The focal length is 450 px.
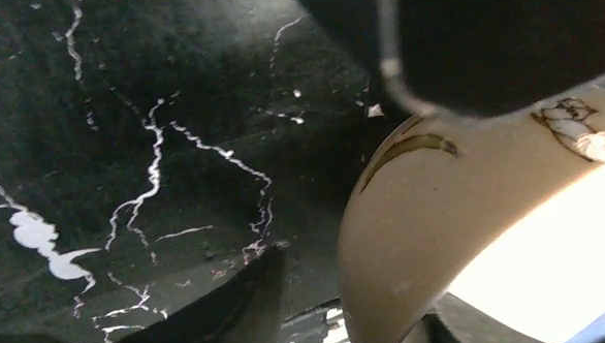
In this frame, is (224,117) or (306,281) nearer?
(224,117)

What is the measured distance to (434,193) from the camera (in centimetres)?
9.7

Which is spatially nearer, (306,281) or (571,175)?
(571,175)

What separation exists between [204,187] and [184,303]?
53mm

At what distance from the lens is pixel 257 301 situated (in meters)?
0.103

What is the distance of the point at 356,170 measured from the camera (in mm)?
150

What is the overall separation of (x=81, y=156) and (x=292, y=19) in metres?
0.059

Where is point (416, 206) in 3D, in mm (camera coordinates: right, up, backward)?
(26, -8, -100)

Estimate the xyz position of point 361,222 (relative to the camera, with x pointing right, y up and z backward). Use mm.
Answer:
(16, -13, -114)

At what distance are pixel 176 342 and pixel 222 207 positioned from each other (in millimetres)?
65

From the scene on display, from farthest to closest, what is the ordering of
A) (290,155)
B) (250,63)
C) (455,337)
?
(290,155) > (250,63) > (455,337)

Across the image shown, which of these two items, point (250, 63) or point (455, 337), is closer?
point (455, 337)

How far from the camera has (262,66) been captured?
11.3cm

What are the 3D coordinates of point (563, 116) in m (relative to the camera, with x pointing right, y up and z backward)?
(0.056, 0.012, -0.093)

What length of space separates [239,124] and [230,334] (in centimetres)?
5.8

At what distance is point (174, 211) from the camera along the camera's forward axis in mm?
130

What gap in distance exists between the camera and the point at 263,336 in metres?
0.108

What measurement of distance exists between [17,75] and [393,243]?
0.278ft

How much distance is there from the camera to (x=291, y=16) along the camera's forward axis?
0.107 m

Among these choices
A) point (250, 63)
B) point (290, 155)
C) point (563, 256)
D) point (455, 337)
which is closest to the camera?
point (455, 337)

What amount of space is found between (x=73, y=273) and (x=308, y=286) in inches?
3.45

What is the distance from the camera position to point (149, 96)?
106mm

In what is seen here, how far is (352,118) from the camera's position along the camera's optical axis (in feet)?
0.440
